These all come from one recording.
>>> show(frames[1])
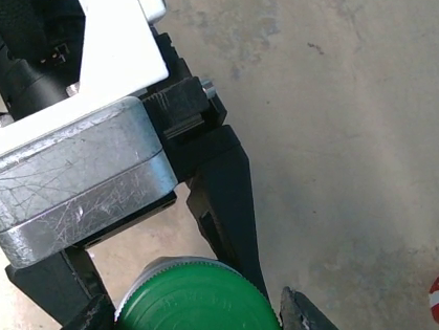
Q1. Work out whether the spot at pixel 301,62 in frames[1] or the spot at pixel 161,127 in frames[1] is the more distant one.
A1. the spot at pixel 301,62 in frames[1]

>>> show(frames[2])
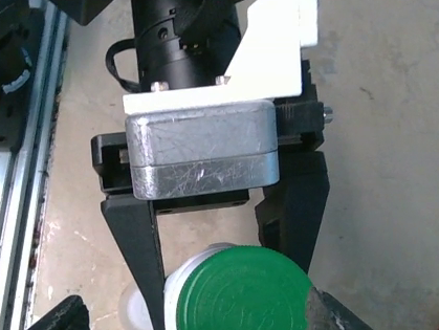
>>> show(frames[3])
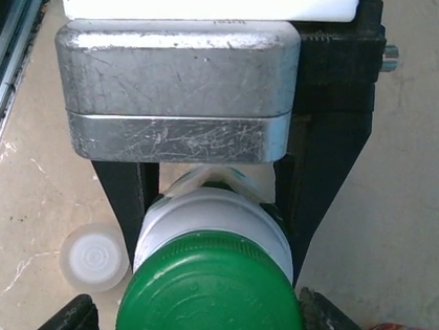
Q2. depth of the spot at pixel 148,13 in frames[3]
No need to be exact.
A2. 7cm

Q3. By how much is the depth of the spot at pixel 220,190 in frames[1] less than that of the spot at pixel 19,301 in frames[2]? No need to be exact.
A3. 21cm

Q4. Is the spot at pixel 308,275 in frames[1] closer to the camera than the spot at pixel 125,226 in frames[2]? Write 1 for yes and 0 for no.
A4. 0

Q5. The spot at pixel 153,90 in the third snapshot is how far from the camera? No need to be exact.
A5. 7cm

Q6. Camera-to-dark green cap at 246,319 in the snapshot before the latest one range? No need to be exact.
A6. 11cm

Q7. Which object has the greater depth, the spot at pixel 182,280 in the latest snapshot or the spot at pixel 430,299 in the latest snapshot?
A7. the spot at pixel 430,299 in the latest snapshot

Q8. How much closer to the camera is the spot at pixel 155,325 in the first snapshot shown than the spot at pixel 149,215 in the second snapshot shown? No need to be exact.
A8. 8cm

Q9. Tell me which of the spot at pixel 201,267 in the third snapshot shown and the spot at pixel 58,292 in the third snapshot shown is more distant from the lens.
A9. the spot at pixel 58,292 in the third snapshot shown

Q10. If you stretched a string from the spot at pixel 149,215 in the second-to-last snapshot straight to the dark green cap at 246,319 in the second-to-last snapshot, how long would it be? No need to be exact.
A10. 7cm

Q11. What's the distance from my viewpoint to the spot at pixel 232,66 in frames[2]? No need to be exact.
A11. 12cm

